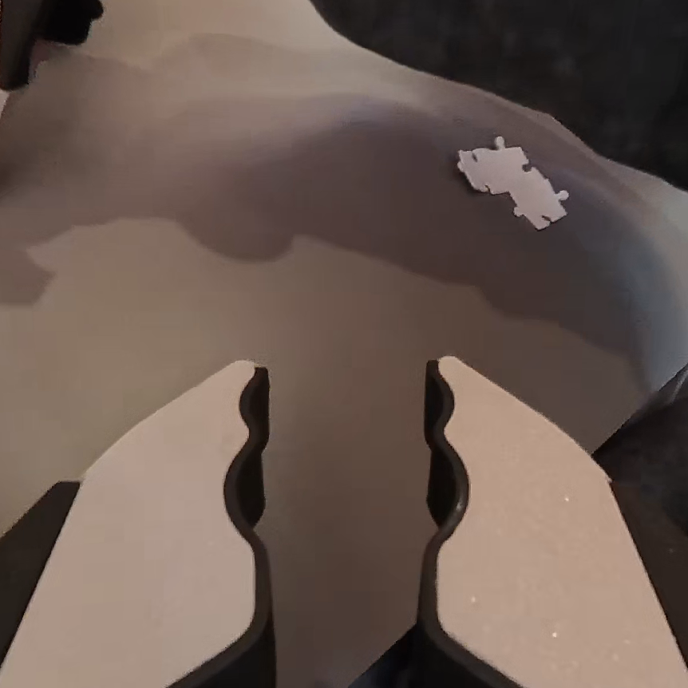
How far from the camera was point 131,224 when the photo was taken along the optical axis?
26.6 centimetres

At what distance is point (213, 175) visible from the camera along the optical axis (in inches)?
11.74

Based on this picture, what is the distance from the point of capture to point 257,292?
26.8 cm

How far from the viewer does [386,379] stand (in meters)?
0.26

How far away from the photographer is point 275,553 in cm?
20.6

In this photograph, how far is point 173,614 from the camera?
70mm

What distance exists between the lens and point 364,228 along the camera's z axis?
312mm
